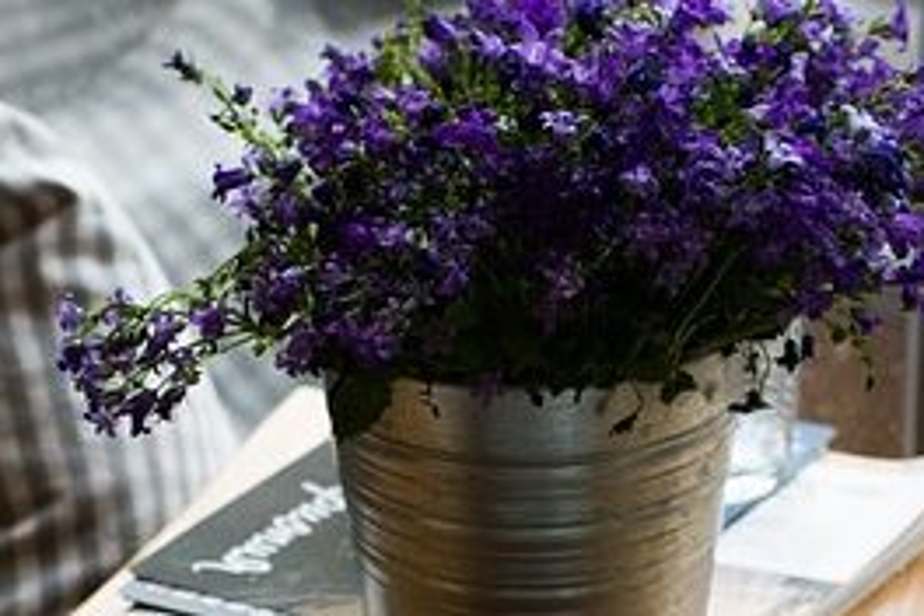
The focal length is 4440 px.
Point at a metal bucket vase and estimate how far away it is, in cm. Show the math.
Position in the image: (537, 519)
Opposite edges: (358, 551), (722, 481)
Apparent size = sqrt((722 - 358)^2 + (551 - 481)^2) = 371 px
Real size ≈ 10.8 cm
Depth = focal length * real size / apparent size = 4440 * 10.8 / 371 = 129.3 cm
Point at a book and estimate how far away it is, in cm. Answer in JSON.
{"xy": [320, 603], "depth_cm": 144.1}
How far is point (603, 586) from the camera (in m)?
1.298
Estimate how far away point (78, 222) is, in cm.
164.8
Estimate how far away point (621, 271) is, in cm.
123.0
